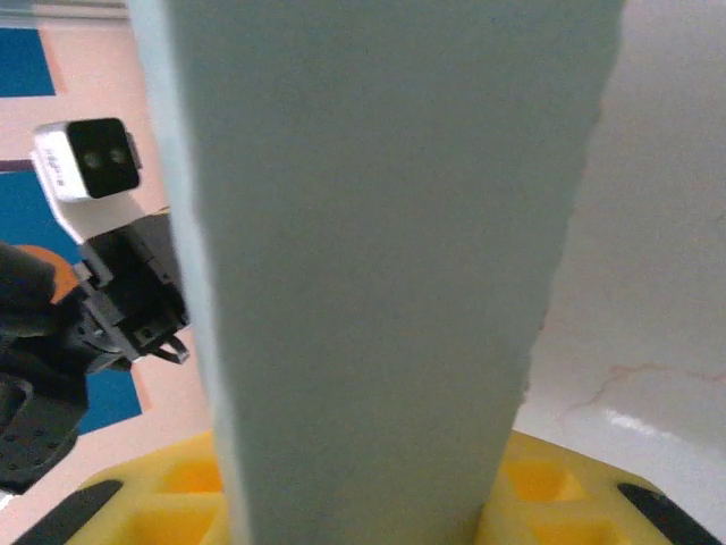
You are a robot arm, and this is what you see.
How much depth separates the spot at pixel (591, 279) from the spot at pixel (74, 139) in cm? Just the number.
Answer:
11.8
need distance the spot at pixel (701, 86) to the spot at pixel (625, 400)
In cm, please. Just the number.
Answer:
7.4
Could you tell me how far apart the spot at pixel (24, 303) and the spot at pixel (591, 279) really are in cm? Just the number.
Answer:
29.7
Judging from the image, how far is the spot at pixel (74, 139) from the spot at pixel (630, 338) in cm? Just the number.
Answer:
26.4
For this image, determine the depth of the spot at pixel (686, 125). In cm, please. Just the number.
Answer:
8.8
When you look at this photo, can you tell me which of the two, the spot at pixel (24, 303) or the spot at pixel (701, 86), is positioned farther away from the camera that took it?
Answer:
spot at pixel (24, 303)
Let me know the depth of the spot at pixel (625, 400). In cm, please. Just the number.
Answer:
11.4
